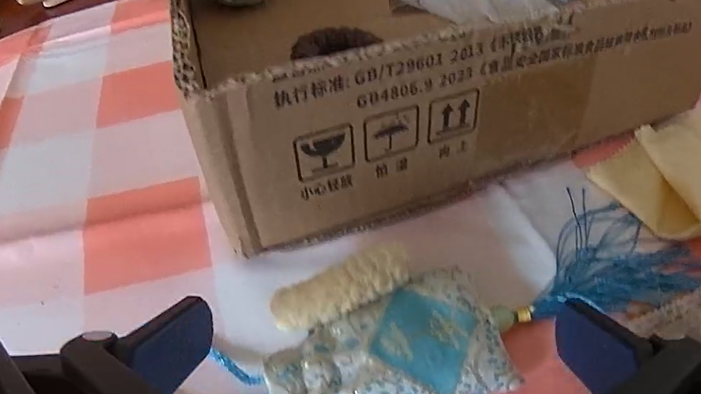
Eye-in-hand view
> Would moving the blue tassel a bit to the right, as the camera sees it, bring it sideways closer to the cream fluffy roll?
no
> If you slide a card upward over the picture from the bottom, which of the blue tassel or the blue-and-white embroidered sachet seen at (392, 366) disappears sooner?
the blue-and-white embroidered sachet
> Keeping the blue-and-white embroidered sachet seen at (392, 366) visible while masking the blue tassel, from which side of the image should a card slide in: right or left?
right
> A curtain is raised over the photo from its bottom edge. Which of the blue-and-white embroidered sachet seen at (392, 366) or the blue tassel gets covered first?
the blue-and-white embroidered sachet
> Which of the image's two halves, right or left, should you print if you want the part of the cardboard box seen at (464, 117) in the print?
right
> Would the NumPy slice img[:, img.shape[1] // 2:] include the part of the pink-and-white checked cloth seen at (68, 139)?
no
